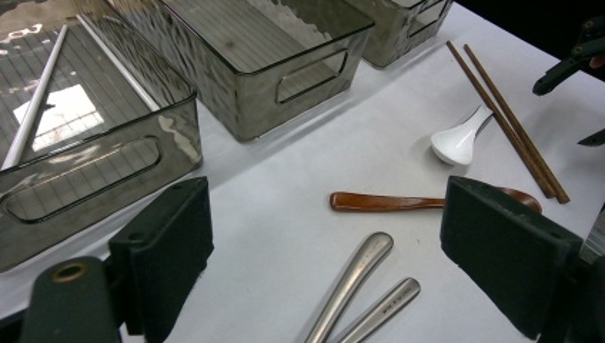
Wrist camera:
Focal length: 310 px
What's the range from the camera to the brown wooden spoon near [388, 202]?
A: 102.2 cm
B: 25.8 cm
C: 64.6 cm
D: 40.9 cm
B

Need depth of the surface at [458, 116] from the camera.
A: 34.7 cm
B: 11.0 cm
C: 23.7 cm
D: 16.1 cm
A

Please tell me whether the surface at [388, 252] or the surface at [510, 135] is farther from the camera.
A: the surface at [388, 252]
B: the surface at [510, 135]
B

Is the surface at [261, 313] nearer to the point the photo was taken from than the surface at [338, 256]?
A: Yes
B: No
A

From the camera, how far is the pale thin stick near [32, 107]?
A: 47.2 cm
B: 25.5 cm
B

